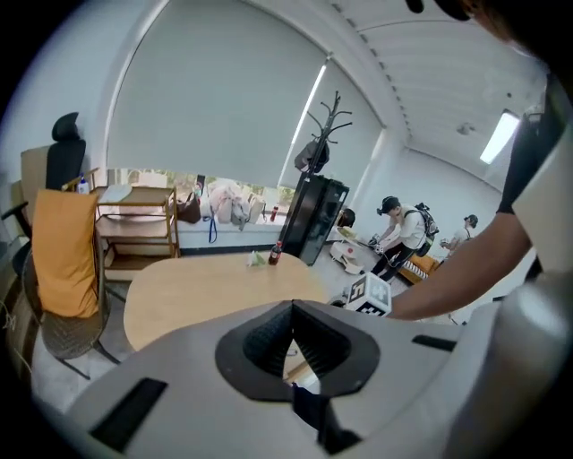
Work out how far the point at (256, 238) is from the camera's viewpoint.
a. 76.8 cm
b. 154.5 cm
b
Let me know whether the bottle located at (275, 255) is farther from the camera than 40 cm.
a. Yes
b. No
a
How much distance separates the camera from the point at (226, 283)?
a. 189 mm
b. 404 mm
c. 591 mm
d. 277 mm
c
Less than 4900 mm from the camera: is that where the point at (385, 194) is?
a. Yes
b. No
a
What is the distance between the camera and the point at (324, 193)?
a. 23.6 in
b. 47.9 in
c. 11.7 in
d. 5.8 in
b
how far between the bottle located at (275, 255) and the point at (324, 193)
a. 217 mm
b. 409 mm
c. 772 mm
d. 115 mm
c
